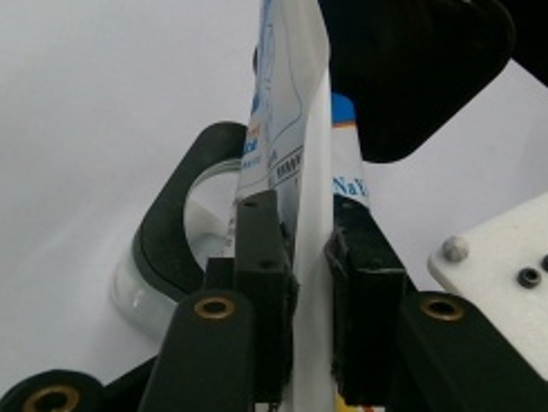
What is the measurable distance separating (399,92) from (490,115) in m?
0.272

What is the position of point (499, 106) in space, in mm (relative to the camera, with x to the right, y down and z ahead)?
(191, -84, 425)

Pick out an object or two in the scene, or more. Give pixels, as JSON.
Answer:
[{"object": "black ring", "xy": [166, 231]}, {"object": "pouch", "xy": [307, 182]}]

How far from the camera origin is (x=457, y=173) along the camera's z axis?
14.50 inches

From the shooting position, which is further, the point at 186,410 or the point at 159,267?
the point at 159,267

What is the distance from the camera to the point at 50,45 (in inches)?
10.46

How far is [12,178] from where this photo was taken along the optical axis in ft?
0.745

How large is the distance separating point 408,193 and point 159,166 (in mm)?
171

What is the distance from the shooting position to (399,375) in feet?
0.250

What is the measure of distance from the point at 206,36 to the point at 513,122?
0.890 ft

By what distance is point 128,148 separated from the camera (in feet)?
0.855

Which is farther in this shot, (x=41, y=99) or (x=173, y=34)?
(x=173, y=34)

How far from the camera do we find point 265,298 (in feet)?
0.267

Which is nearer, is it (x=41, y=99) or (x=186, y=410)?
(x=186, y=410)

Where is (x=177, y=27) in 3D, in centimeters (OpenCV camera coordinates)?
(-6.2, -11.4, 31.1)

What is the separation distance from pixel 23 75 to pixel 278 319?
0.769 feet

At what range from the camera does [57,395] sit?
0.194 feet

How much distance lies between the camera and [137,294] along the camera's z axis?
21.4 centimetres
